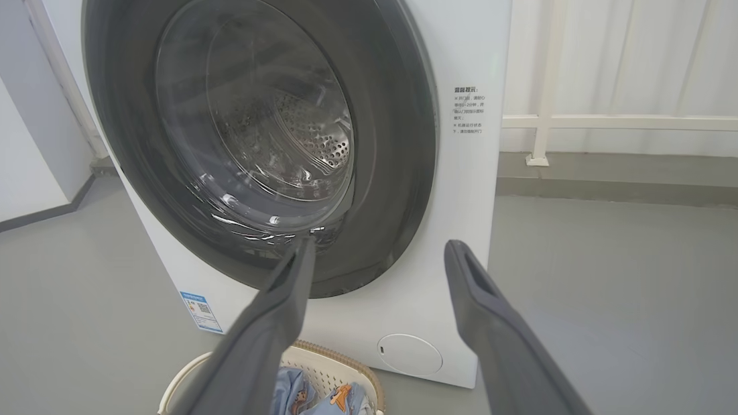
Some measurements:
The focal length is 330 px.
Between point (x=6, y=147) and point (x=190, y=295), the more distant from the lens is point (x=6, y=147).
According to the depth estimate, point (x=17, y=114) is 116 centimeters from the camera.
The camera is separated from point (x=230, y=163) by 49 centimeters.
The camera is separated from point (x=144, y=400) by 58 centimeters.
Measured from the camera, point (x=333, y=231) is 42 centimeters away.
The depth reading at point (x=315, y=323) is 56 centimeters.
